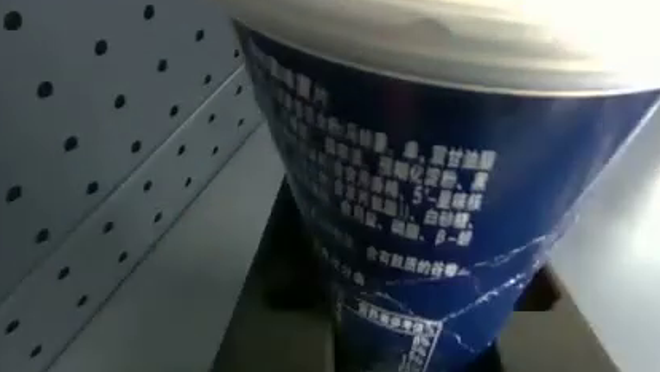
depth from camera for the spot at (86, 198)
I need it in centimetres. Leave out the unit. 20.6
depth of the spot at (86, 284)
I need it in centimetres. Leave out the unit. 23.1
Is the spot at (644, 284) farther from the camera than the spot at (656, 154), or is it the other way around? spot at (656, 154)
Depth-wise, the spot at (91, 16) or the spot at (254, 155): which comes first? spot at (91, 16)
Estimate the camera's range to the spot at (243, 118). I need it in centimetres. Leave out the unit. 30.7
Determine the distance from the spot at (243, 118) to the spot at (86, 198). I need it in centimetres. Leave out the unit. 11.9
